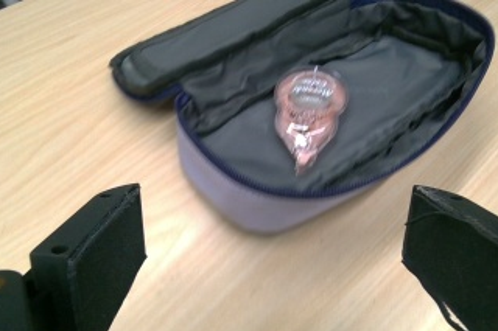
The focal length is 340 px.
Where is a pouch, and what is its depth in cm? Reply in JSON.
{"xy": [408, 50], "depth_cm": 26.6}
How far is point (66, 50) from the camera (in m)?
0.323
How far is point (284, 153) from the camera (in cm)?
22.8
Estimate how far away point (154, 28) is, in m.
0.334
